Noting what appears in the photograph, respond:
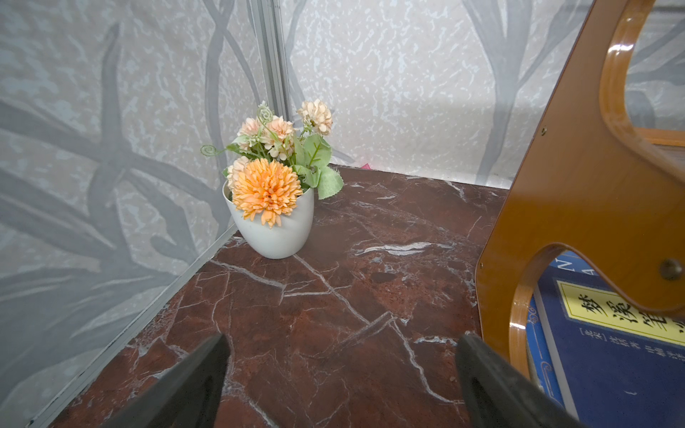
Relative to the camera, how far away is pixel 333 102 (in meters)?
0.453

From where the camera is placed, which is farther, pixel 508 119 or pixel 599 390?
pixel 508 119

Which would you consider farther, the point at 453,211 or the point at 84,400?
the point at 453,211

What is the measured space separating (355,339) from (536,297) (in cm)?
14.9

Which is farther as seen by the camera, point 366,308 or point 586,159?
point 366,308

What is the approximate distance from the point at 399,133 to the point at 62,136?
0.431 meters

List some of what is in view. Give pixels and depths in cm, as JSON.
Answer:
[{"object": "glossy bookshelf", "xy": [578, 208], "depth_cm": 12.2}]

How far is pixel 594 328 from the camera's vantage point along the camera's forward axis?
0.551 feet

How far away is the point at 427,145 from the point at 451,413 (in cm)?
37.8

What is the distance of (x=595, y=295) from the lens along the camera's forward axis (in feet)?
0.605

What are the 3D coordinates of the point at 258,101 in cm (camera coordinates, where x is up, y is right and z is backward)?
(18.9, -14.9, -43.4)

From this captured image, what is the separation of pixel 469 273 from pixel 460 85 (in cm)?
27.9

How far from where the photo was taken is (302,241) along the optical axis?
11.53 inches

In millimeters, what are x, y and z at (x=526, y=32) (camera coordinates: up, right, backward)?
(231, 253, -326)

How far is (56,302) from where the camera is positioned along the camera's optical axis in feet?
0.725

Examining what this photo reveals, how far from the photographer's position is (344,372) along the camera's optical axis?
7.76 inches

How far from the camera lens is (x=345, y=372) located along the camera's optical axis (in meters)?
0.197

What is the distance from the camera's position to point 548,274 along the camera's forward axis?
19.9cm
